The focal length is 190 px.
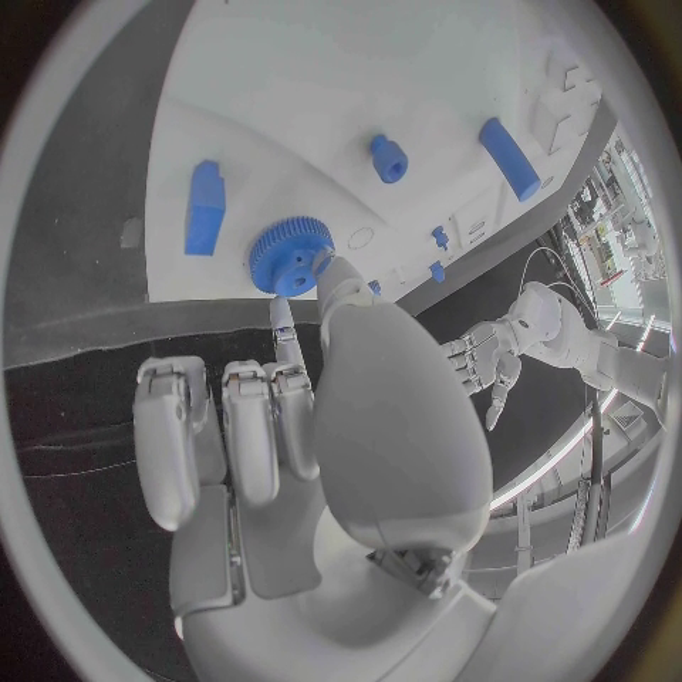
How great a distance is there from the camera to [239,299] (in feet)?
0.533

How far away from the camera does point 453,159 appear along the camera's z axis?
0.080m

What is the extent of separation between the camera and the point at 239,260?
0.115 meters

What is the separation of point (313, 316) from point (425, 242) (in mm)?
171

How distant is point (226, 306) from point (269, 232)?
0.090 m

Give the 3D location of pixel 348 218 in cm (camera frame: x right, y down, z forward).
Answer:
(1.0, -7.0, 12.4)

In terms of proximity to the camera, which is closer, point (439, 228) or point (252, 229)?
point (252, 229)

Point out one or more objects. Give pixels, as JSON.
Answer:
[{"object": "blue gear", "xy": [291, 256]}]

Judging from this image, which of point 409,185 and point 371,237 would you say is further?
point 371,237

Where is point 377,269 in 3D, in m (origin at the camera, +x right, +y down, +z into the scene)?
(0.050, -0.069, 0.216)

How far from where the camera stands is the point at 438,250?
0.772 feet

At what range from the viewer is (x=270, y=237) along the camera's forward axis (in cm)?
10.3

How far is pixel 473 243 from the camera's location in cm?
23.3

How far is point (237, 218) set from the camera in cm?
8.7

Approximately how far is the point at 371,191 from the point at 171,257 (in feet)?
0.386

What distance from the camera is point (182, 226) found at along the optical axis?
72mm

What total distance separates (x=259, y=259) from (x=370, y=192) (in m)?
0.072

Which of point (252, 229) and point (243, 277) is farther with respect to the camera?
point (243, 277)
